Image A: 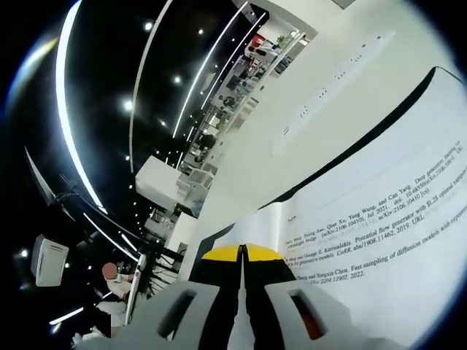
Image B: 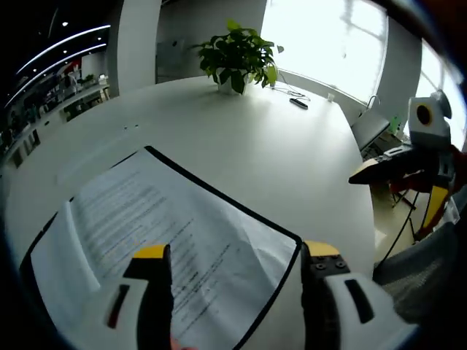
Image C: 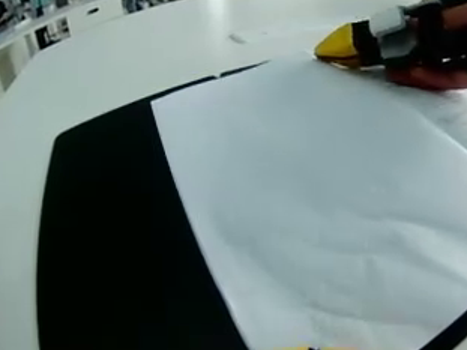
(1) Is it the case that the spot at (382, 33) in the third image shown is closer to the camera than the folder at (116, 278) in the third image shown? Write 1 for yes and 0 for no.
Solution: 0
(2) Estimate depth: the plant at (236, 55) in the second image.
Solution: 1.5 feet
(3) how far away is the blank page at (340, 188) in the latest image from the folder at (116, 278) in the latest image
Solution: 0.5 feet
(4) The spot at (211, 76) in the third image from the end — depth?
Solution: 14.7 feet
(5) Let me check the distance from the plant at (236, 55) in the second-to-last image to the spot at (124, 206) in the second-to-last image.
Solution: 2.0 feet
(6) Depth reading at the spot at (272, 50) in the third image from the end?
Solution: 9.9 feet
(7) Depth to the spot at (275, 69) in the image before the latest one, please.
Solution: 1.9 feet
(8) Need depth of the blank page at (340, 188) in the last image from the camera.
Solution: 0.6 feet
